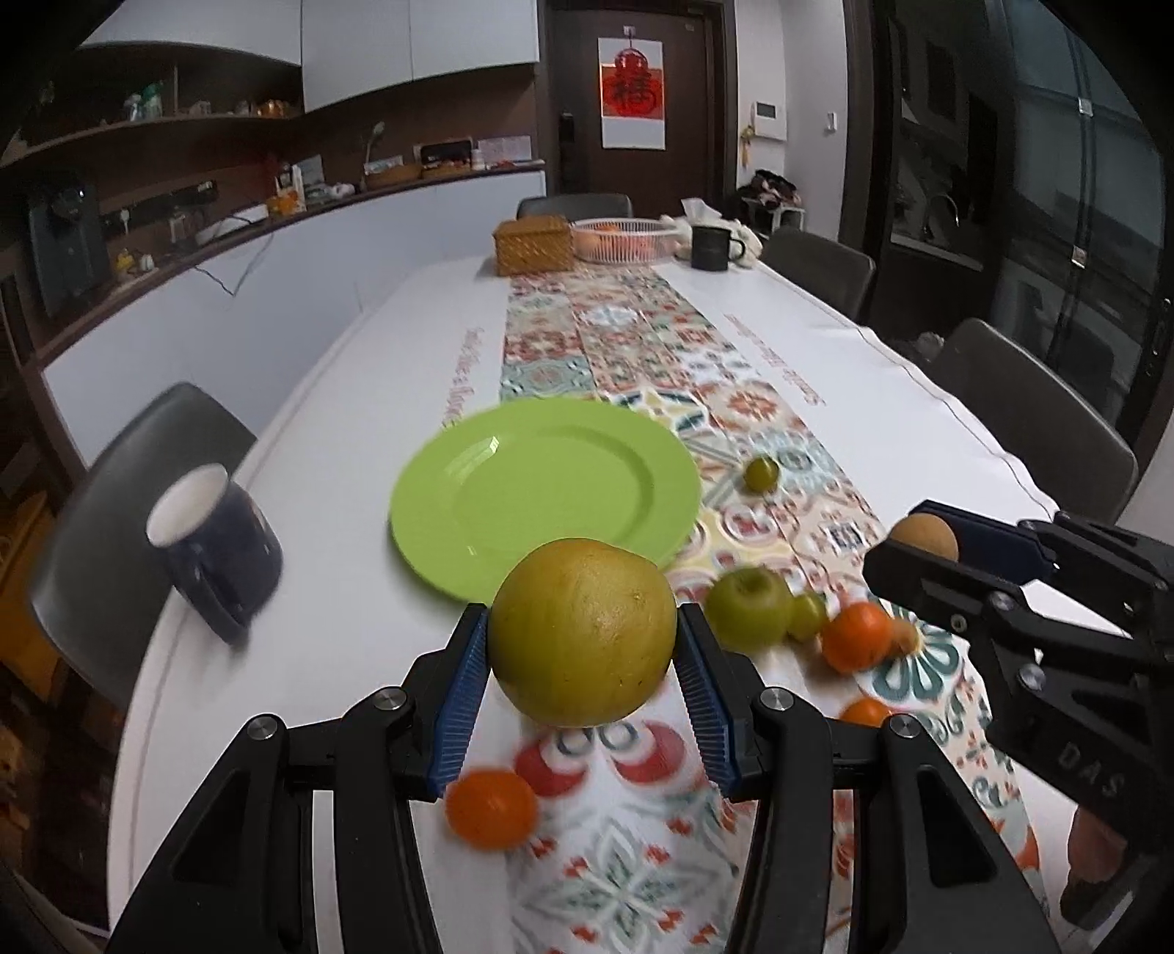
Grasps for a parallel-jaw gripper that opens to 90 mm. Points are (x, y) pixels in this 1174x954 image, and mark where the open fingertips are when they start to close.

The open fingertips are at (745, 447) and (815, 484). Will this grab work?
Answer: No

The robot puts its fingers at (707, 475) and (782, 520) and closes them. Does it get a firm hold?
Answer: No

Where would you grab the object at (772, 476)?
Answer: [[716, 477], [801, 488]]

